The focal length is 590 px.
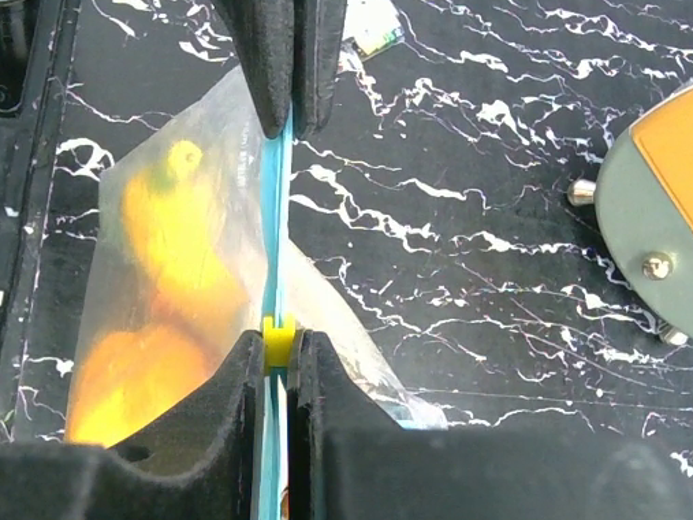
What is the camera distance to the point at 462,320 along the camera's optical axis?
0.467m

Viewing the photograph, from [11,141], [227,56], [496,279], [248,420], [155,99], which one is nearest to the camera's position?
[248,420]

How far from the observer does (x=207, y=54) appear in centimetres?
43.1

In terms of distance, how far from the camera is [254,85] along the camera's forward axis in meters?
0.133

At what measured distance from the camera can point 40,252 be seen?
1.141 ft

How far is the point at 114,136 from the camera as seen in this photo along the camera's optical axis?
1.265 ft

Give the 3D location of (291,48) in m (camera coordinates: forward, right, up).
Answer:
(0.128, -0.012, 0.045)

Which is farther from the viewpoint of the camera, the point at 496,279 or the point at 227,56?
the point at 496,279

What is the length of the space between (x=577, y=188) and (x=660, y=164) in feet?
0.295

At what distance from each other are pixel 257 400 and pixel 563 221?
0.482 m

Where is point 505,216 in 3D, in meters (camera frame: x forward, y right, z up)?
(0.513, 0.134, 0.036)

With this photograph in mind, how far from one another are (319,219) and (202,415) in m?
0.353

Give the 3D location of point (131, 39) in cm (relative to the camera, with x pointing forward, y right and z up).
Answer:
(40.9, -15.1, 15.5)

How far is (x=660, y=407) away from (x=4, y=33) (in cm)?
59.1

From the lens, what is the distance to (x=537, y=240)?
0.522 metres

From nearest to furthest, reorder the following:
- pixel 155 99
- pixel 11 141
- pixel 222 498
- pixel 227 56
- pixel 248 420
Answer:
1. pixel 222 498
2. pixel 248 420
3. pixel 11 141
4. pixel 155 99
5. pixel 227 56

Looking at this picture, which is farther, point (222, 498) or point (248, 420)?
point (248, 420)

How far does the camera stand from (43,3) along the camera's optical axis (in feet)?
1.272

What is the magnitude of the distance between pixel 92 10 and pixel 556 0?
45.8 cm

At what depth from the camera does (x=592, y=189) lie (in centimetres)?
53.1

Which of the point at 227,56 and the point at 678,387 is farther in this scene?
the point at 678,387

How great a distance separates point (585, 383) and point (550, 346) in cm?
4.6

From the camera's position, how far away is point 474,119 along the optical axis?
1.733 feet
